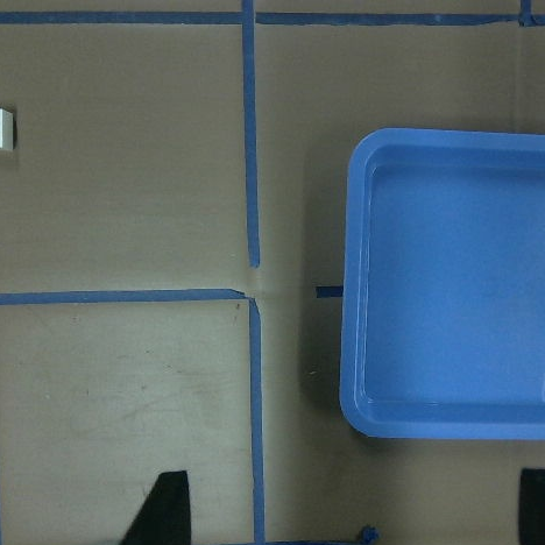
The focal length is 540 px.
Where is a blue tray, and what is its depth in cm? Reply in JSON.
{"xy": [515, 285], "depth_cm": 45.8}
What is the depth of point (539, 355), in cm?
46.4
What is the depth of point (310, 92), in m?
0.443
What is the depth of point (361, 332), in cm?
44.0
